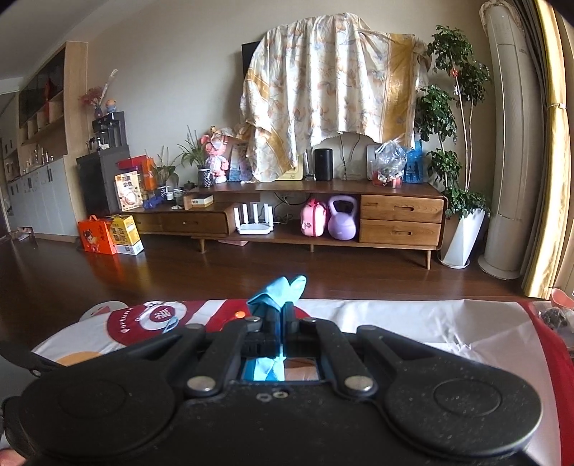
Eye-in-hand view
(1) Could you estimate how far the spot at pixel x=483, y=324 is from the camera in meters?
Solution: 0.37
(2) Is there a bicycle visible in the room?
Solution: No, there is not.
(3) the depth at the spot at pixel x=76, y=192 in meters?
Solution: 2.18
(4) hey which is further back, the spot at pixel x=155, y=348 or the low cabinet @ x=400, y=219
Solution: low cabinet @ x=400, y=219
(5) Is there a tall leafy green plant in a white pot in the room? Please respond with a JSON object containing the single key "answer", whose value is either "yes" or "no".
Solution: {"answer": "yes"}
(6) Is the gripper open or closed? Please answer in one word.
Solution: Closed
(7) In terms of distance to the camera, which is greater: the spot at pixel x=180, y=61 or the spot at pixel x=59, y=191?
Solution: spot at pixel x=59, y=191
